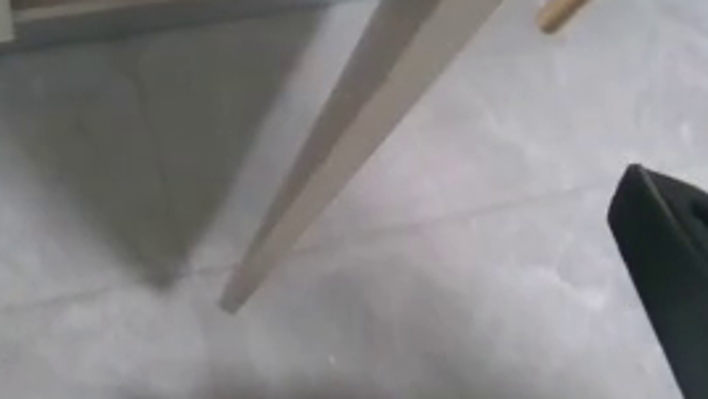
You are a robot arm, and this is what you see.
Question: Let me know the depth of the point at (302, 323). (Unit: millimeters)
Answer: 826 mm.

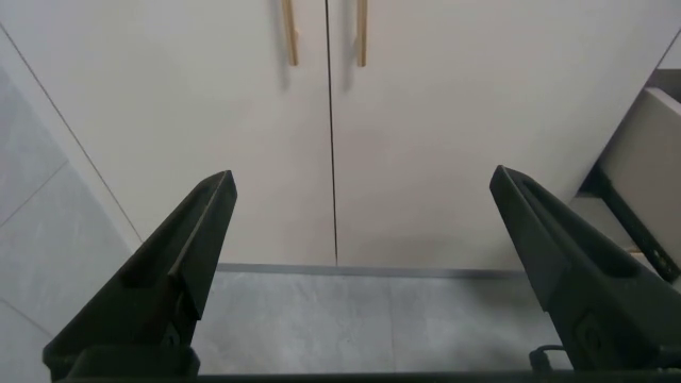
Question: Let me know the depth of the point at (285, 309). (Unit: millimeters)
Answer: 703 mm.

